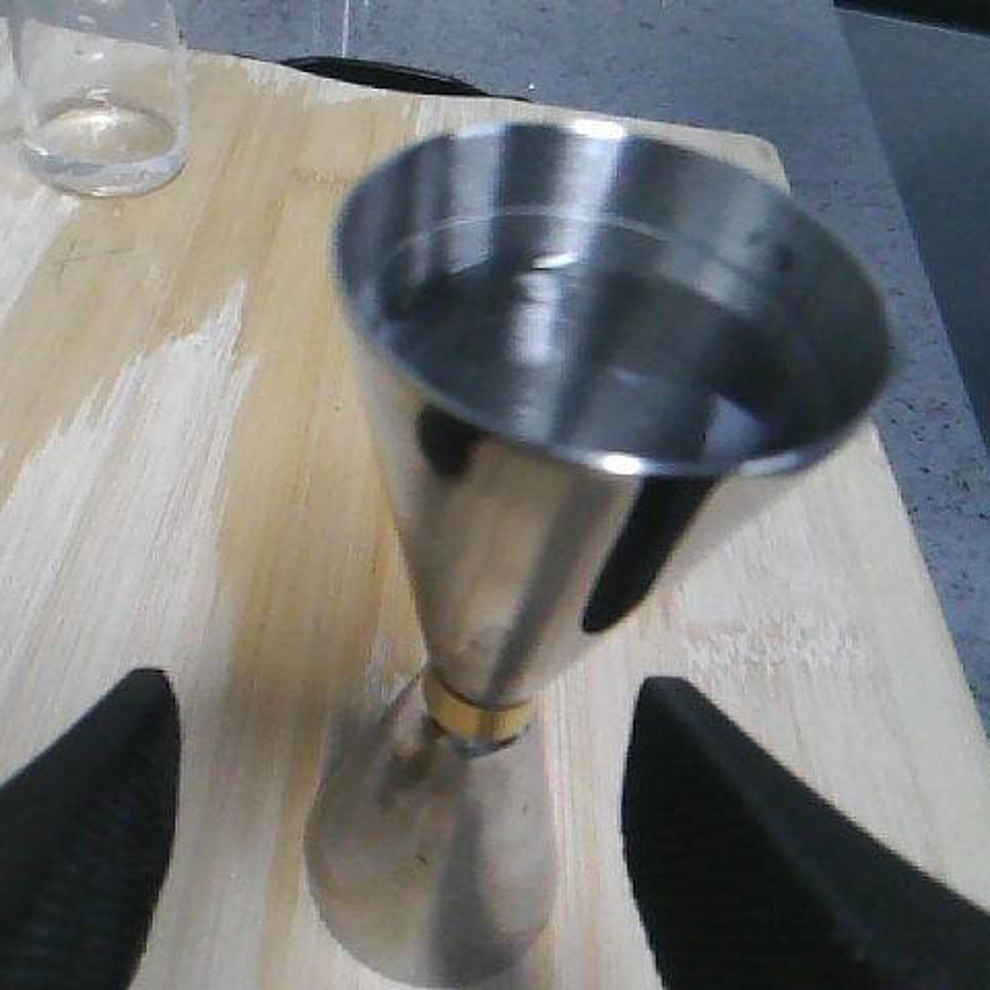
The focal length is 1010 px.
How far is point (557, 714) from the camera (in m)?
0.19
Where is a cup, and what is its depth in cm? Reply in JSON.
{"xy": [102, 62], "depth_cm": 26.4}
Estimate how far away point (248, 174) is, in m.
0.31
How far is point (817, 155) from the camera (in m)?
0.40
